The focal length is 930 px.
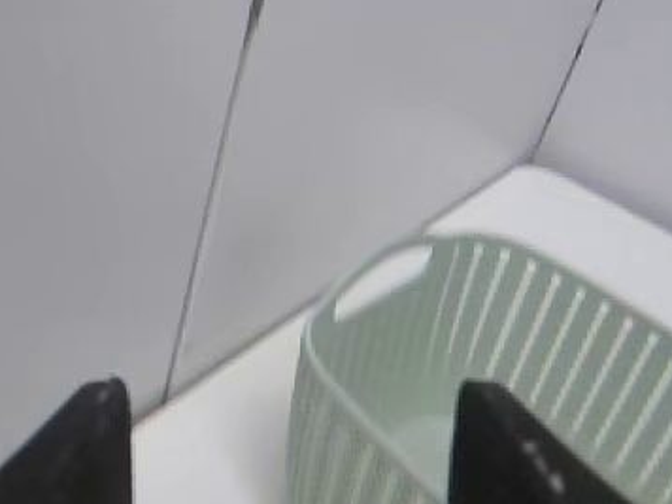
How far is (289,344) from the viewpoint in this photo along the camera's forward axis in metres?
0.463

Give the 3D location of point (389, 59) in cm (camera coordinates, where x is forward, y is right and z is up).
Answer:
(41.7, 2.4, 8.7)

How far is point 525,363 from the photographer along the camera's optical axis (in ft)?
1.401

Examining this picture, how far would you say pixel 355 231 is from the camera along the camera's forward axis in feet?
1.616

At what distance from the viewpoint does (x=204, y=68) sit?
1.003 ft

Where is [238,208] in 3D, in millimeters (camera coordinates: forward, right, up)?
(377, -40, 18)

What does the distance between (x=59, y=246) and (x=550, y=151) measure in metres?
0.468

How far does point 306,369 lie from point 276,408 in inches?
4.40

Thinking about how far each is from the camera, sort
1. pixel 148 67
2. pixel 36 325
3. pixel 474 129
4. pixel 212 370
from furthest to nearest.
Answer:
pixel 474 129 > pixel 212 370 > pixel 36 325 > pixel 148 67

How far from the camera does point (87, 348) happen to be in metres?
0.339

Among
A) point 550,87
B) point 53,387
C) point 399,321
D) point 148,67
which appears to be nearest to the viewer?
point 148,67

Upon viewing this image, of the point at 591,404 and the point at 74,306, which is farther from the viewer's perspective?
the point at 591,404

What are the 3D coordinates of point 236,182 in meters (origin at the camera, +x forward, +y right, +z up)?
(0.363, -0.039, 0.028)

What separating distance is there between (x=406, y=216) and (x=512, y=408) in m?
0.437

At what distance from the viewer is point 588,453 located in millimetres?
423

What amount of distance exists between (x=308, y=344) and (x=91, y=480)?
225 mm

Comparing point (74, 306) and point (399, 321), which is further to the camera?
point (399, 321)

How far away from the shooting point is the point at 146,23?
27.0 centimetres

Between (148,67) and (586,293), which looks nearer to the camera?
(148,67)

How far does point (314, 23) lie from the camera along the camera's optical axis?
0.347m

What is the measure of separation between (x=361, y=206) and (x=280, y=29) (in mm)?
166

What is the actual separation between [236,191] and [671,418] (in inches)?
7.82

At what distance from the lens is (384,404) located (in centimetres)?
42.0
